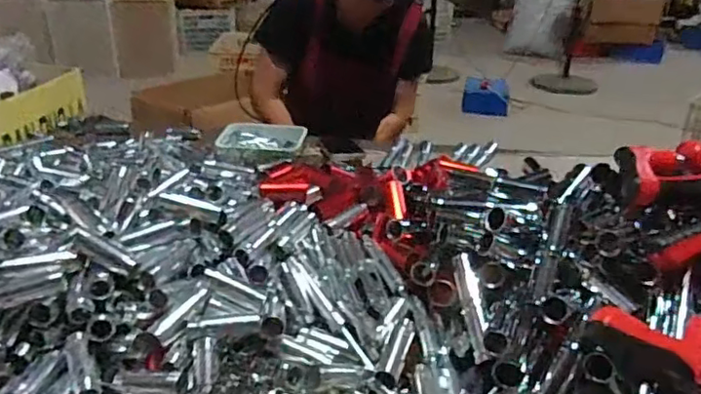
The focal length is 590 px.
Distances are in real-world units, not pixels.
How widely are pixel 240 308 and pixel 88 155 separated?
0.677 meters

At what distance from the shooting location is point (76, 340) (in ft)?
2.000

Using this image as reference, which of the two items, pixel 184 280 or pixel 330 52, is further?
pixel 330 52

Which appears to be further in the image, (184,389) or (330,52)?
(330,52)

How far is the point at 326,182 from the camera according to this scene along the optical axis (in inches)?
32.23

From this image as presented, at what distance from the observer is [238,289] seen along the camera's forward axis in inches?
25.14

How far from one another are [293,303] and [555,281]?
0.280 meters

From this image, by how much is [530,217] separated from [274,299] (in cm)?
31.4

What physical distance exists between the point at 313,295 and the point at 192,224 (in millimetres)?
168

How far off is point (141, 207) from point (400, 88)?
0.964 m

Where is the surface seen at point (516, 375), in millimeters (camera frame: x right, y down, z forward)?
(156, 168, 554)

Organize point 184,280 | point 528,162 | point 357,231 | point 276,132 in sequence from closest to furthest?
point 184,280, point 357,231, point 528,162, point 276,132

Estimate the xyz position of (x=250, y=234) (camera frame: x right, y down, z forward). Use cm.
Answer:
(-11.5, 4.3, 68.9)

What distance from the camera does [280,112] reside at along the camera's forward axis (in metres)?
1.558

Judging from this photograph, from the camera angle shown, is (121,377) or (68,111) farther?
(68,111)

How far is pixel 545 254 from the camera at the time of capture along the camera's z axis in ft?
2.121

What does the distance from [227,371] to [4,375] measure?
225mm

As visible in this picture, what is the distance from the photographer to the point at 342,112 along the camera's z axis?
5.040 ft

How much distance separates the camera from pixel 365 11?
1432 mm

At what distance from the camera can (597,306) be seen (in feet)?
1.937

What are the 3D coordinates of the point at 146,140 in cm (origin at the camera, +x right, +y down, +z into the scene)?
(-39.4, -10.9, 117.0)

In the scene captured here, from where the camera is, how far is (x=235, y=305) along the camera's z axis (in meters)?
0.628

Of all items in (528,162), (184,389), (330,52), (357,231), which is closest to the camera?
(184,389)
